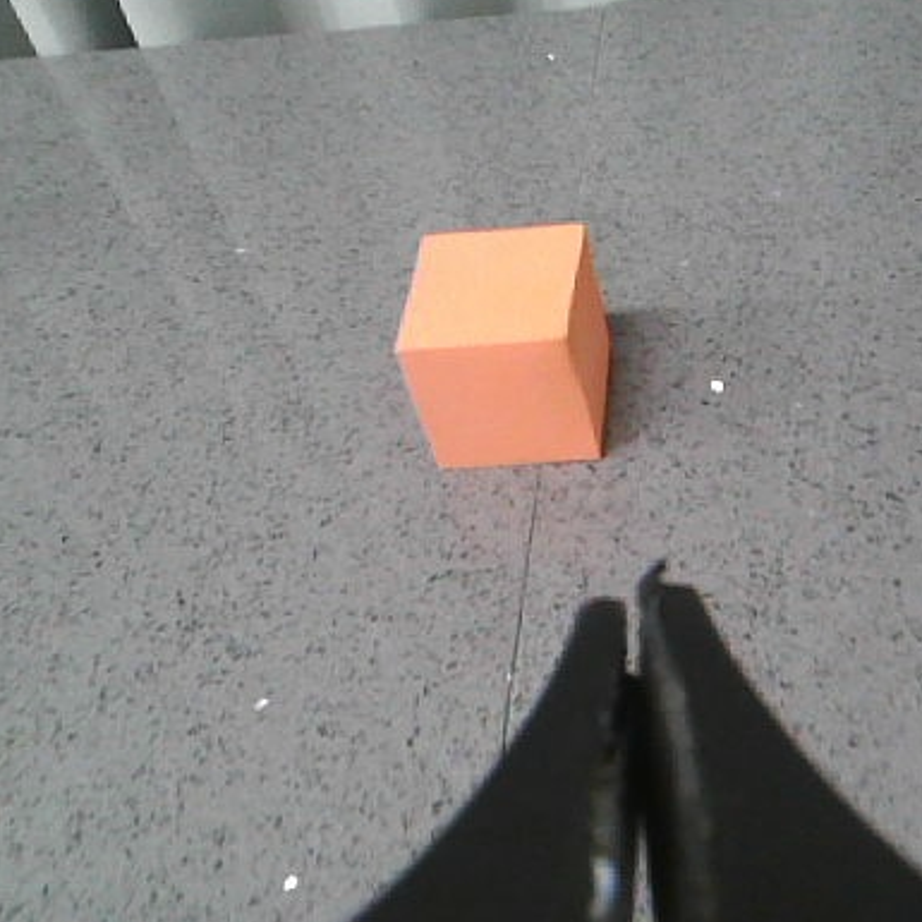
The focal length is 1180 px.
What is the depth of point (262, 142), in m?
0.610
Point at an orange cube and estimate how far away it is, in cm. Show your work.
Position in the image: (501, 348)
Edges: (494, 231), (511, 463)
Apparent span = sqrt((511 - 494)^2 + (463 - 231)^2) = 233 px
True span: about 8.4 cm
Depth = focal length * true span / apparent span = 1180 * 8.4 / 233 = 42.5 cm
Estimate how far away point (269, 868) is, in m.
0.335
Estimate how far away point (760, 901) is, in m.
0.065
